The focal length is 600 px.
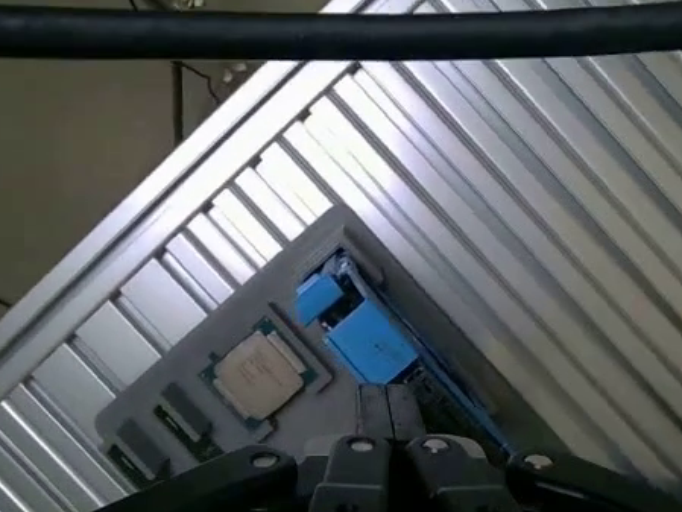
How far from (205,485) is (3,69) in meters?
1.37

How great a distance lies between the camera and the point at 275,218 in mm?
355

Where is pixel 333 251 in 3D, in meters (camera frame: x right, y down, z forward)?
(-0.004, -0.002, 0.313)

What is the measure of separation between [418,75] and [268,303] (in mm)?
158

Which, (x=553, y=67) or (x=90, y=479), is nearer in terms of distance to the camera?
(x=553, y=67)

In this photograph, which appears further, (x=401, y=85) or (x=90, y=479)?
(x=90, y=479)

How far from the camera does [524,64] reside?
342mm

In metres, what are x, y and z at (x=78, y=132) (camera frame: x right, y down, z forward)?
(-0.537, -0.252, 1.210)

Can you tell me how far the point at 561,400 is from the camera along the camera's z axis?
0.36m

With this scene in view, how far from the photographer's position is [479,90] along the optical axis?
34.4 centimetres

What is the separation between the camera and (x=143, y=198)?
35.6 centimetres

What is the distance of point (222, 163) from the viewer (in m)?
0.35

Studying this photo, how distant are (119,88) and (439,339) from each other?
106.1cm

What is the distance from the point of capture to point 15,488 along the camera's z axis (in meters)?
0.38

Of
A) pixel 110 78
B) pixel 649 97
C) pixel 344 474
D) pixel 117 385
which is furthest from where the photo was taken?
pixel 110 78

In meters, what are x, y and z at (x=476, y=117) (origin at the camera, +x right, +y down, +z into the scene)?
(0.078, -0.080, 0.345)

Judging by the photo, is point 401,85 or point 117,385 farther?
point 117,385

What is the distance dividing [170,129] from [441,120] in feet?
3.12

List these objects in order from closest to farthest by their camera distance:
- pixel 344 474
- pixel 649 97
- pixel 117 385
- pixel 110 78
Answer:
pixel 344 474, pixel 649 97, pixel 117 385, pixel 110 78

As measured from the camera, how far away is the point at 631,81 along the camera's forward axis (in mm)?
340

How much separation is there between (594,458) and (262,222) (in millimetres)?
246

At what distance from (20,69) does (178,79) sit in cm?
47.5

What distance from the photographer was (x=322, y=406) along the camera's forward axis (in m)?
0.36
